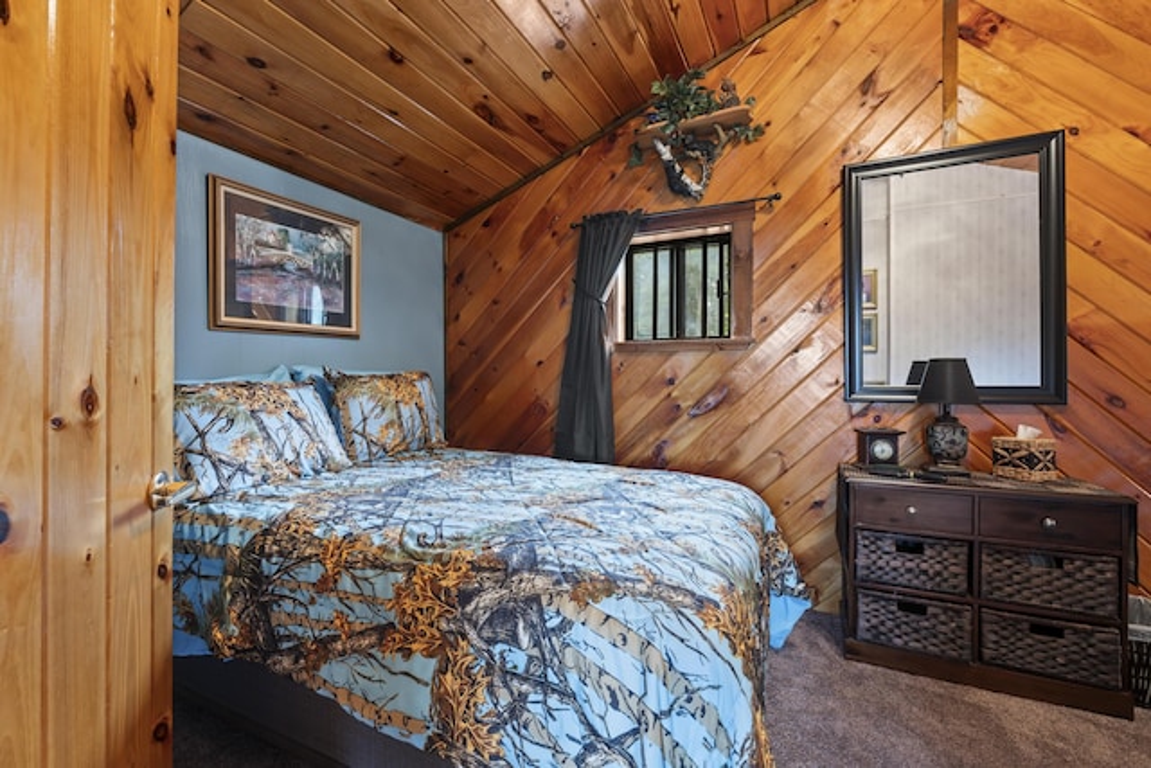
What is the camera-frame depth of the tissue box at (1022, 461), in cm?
197.4
